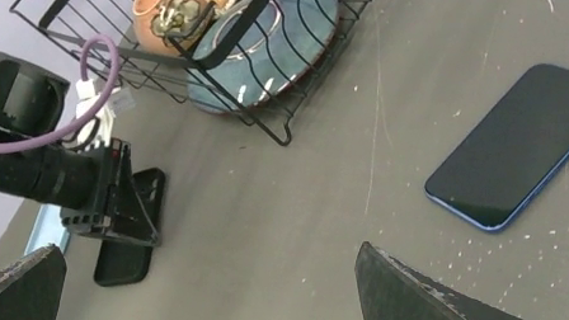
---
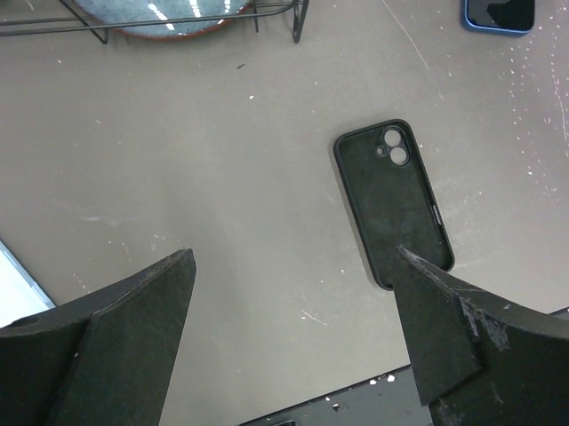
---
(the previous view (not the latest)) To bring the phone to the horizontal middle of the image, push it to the left.
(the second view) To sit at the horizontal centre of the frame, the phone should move left.
